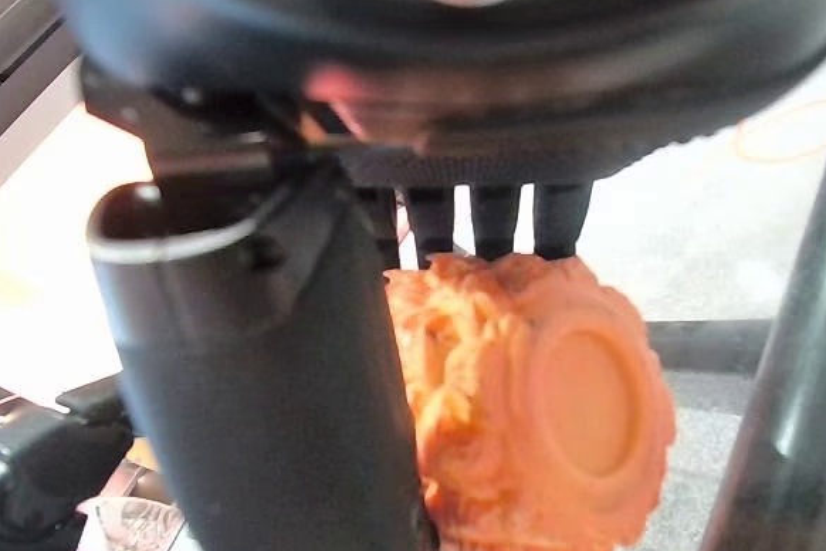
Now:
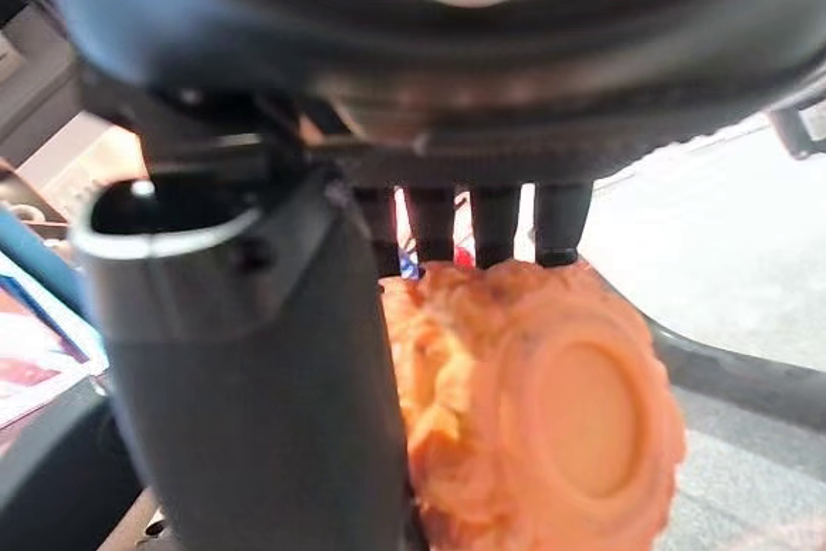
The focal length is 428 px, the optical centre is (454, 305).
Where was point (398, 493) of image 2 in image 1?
on the gripper
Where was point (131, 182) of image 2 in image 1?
on the gripper
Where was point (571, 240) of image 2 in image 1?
on the gripper
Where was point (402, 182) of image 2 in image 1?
on the gripper
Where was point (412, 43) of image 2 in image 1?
on the gripper
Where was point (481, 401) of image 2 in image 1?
moved
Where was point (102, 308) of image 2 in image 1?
moved
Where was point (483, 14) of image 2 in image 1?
on the gripper
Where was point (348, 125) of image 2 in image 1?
on the gripper
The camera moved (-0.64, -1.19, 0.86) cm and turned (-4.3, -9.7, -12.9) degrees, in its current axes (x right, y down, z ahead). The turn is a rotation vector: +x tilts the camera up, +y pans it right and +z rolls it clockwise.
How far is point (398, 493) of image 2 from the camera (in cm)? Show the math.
In image 1: it moves with the camera, so can't triangulate
Depth ≈ 7.1 cm
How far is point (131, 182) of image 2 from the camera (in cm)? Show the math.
In image 1: it moves with the camera, so can't triangulate
Depth ≈ 4.7 cm
